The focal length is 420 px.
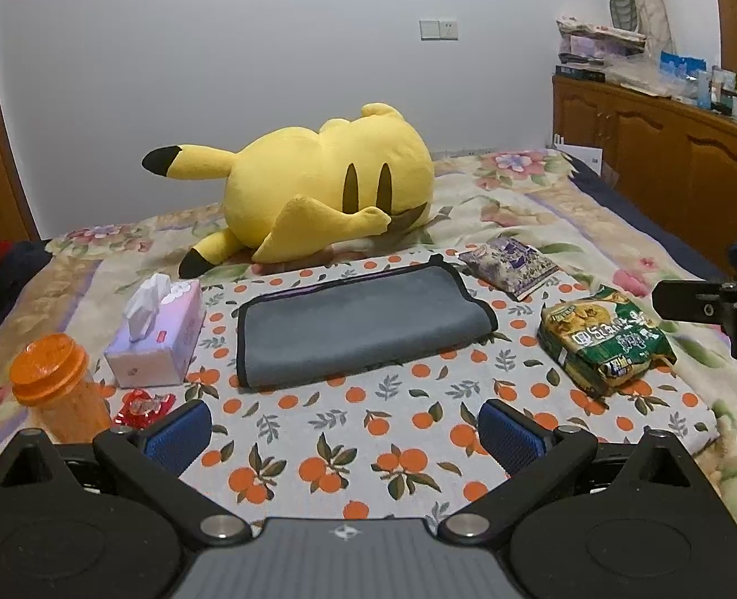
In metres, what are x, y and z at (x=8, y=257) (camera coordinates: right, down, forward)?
(-0.779, -0.096, 0.647)

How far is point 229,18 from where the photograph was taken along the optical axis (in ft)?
4.28

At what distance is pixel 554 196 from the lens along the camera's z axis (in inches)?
35.46

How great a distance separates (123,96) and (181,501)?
183.1cm

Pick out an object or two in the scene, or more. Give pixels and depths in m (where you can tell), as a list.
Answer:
- green snack bag (601, 345): 0.390 m
- orange-print cloth (344, 451): 0.357 m
- red wrapper (143, 407): 0.391 m
- orange bottle (56, 395): 0.262 m
- yellow plush toy (322, 194)
- pink tissue box (157, 337): 0.425 m

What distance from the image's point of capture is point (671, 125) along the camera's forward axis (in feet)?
3.50

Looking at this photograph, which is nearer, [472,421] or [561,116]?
[472,421]

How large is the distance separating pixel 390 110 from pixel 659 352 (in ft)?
2.04

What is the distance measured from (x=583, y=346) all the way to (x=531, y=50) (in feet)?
5.86

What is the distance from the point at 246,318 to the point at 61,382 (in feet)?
0.90

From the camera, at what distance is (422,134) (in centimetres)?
173.1

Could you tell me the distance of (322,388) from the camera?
42.9 cm

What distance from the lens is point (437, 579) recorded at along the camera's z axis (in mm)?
48

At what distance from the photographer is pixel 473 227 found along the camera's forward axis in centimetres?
78.3

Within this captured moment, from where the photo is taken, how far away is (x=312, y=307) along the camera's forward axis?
1.777 feet

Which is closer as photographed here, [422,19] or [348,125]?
[348,125]

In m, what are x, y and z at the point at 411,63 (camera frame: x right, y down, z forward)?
(0.192, -0.999, 1.556)

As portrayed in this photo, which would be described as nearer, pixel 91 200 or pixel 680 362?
pixel 680 362
